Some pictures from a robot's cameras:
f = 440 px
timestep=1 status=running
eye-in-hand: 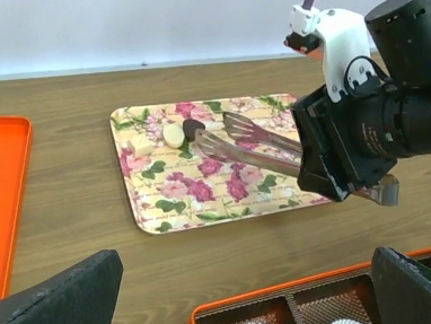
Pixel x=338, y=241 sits 0.545 m from the camera.
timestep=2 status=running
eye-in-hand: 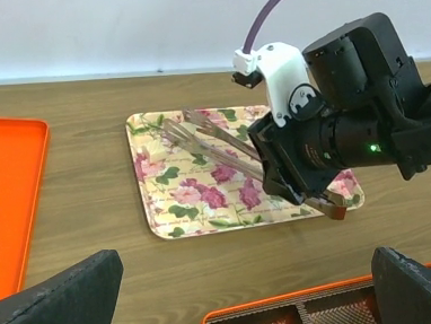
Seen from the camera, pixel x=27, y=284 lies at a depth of 0.455 m.
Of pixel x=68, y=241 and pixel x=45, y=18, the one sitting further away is pixel x=45, y=18.
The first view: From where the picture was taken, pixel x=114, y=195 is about 0.545 m away.
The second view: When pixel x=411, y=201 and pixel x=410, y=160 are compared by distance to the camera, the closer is pixel x=410, y=160.
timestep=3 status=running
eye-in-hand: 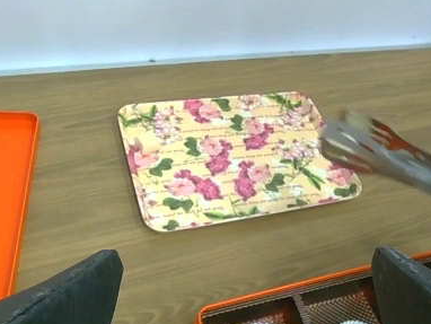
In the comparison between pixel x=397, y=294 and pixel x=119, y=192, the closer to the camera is pixel x=397, y=294.
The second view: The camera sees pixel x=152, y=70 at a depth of 0.753 m.
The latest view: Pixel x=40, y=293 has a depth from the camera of 0.104 m.
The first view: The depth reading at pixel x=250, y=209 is 0.558 m.
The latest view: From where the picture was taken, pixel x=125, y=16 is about 0.677 m away.
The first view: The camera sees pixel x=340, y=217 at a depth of 0.573 m.
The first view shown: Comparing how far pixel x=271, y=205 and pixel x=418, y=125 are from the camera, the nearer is pixel x=418, y=125.
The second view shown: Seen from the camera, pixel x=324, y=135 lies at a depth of 0.402 m.
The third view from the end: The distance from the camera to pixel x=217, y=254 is 0.510 m.
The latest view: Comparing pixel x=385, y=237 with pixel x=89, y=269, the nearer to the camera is pixel x=89, y=269.
